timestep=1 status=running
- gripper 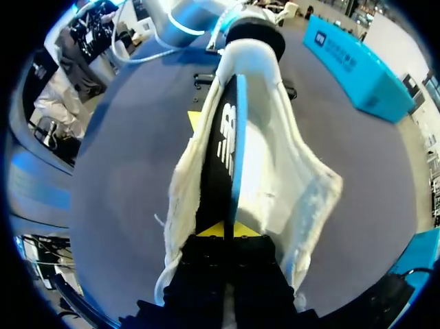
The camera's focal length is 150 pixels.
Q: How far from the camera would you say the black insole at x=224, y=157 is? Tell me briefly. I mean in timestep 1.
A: The depth of the black insole at x=224, y=157 is 3.9 inches.
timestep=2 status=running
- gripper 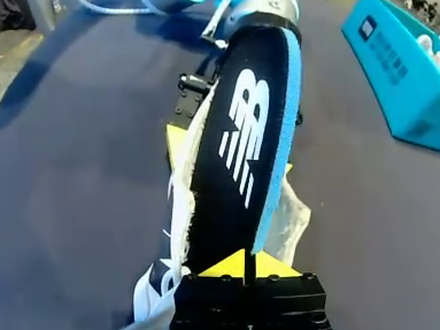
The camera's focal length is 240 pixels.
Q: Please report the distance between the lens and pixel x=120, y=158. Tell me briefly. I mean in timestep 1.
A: Pixel x=120, y=158 has a depth from the camera of 7.0 inches.
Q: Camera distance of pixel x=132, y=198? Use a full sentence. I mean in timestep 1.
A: As far as I can tell, pixel x=132, y=198 is 6.3 inches from the camera.
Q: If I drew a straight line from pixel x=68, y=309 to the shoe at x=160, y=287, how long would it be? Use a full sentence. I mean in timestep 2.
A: A string stretched from pixel x=68, y=309 to the shoe at x=160, y=287 would measure 3.9 inches.
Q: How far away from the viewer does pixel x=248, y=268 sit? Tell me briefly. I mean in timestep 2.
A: The distance between the lens and pixel x=248, y=268 is 3.8 inches.
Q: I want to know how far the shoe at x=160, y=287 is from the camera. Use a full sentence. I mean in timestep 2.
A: The picture puts the shoe at x=160, y=287 at a depth of 6.8 inches.
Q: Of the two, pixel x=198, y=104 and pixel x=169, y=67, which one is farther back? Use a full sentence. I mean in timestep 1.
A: Depth comparison of pixel x=198, y=104 and pixel x=169, y=67: the farther is pixel x=169, y=67.
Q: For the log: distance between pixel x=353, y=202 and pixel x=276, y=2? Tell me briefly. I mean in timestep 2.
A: As the crow flies, pixel x=353, y=202 to pixel x=276, y=2 is 10.8 inches.
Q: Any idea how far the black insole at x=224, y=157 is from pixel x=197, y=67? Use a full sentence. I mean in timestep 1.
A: A string stretched from the black insole at x=224, y=157 to pixel x=197, y=67 would measure 10.2 inches.
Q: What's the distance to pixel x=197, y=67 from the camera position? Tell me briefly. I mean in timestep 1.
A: Pixel x=197, y=67 sits 9.7 inches from the camera.
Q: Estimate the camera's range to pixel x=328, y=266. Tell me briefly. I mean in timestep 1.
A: Along the camera's viewing axis, pixel x=328, y=266 is 5.1 inches out.
